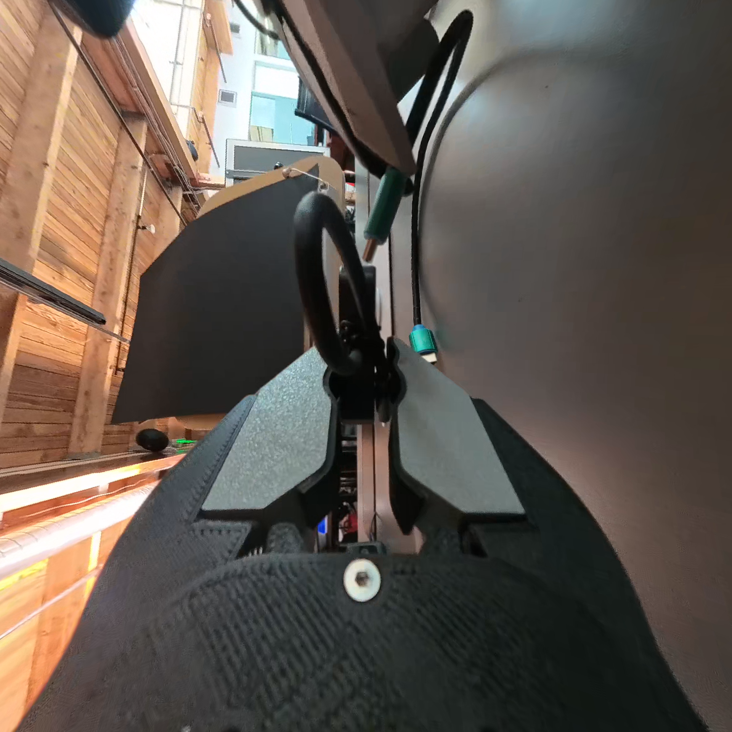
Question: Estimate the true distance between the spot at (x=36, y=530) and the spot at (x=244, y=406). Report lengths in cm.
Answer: The estimated distance from the spot at (x=244, y=406) to the spot at (x=36, y=530) is 328.3 cm.

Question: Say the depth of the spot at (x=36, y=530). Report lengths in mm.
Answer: In camera coordinates, the spot at (x=36, y=530) has a depth of 2157 mm.

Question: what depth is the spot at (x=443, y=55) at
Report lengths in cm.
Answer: The spot at (x=443, y=55) sits 13.9 cm from the camera.

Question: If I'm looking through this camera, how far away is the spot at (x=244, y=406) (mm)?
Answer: The spot at (x=244, y=406) appears at a camera distance of 90 mm.

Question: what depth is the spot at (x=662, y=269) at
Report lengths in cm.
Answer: The spot at (x=662, y=269) lies at roughly 9.1 cm from the camera.

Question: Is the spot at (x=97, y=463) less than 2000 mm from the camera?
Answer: nope

